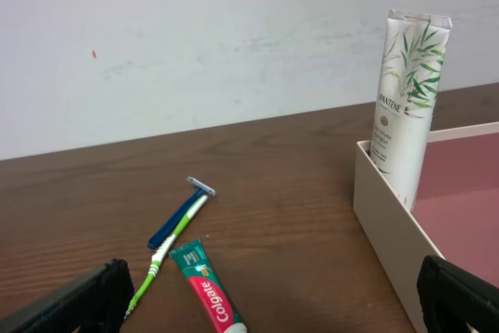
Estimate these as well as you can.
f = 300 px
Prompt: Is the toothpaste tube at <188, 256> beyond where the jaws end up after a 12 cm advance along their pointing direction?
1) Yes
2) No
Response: 1

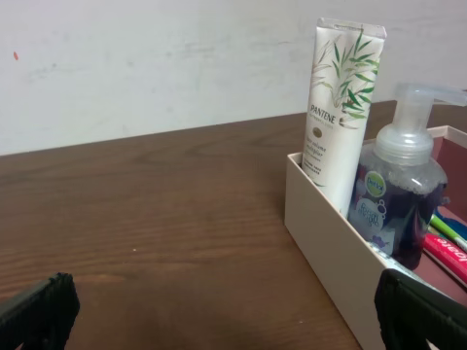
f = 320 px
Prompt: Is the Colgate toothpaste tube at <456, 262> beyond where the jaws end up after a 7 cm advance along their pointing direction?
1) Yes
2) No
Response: 1

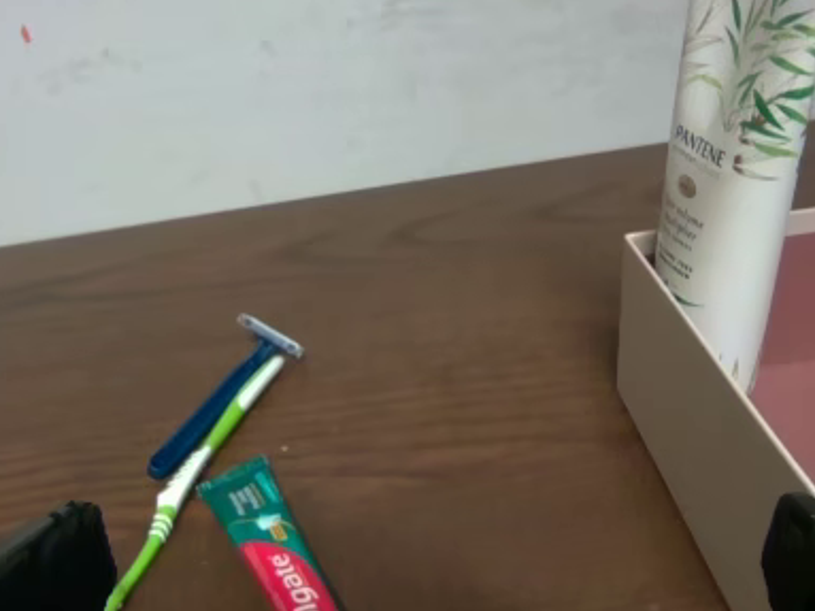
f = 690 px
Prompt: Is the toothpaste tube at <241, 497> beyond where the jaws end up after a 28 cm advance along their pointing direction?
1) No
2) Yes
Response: 1

